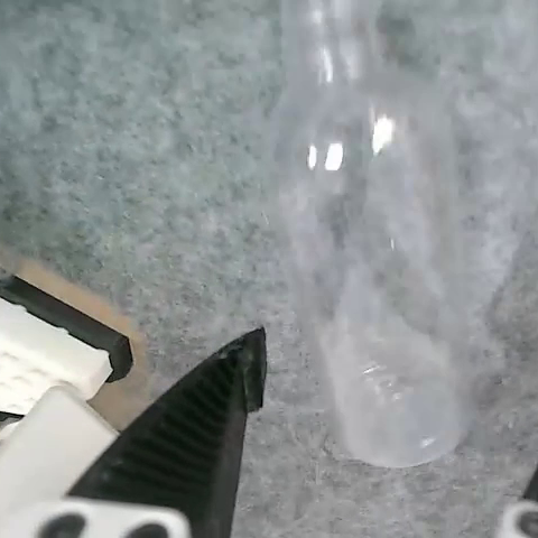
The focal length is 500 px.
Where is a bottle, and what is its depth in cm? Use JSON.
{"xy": [365, 156], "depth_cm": 13.4}
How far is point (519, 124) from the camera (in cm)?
12.6
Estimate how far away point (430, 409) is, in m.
0.178
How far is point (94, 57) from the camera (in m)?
0.131
